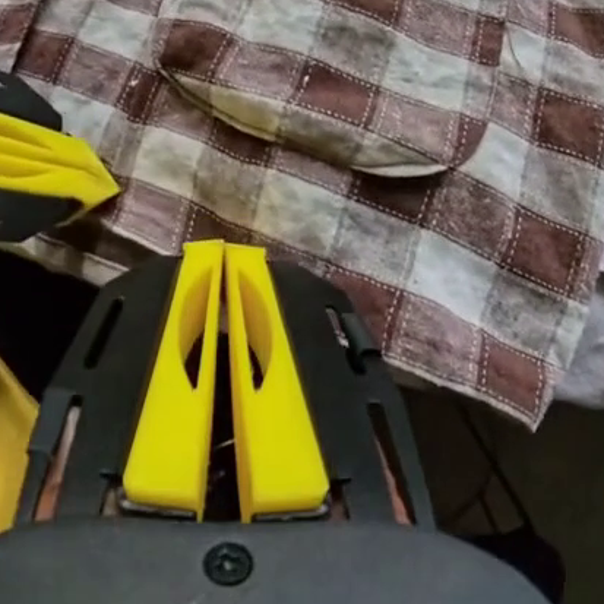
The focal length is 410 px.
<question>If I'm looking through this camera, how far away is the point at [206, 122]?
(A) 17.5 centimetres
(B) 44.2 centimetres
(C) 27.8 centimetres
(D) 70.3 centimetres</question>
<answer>A</answer>
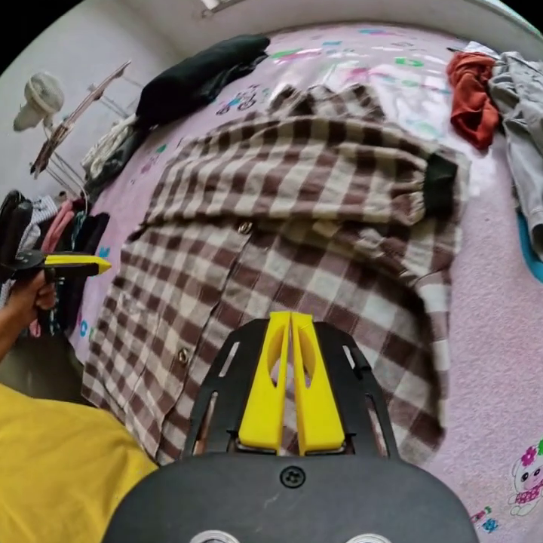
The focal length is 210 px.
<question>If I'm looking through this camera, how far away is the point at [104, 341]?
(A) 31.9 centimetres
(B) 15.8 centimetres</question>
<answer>A</answer>
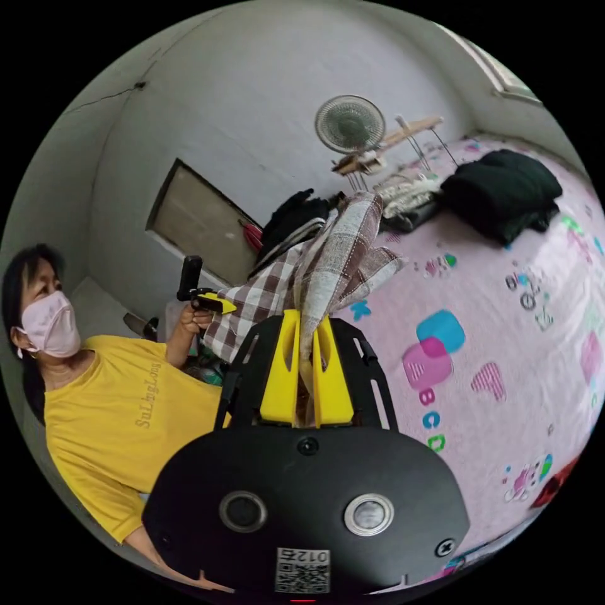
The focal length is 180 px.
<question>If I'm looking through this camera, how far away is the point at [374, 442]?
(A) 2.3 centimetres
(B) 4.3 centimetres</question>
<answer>B</answer>
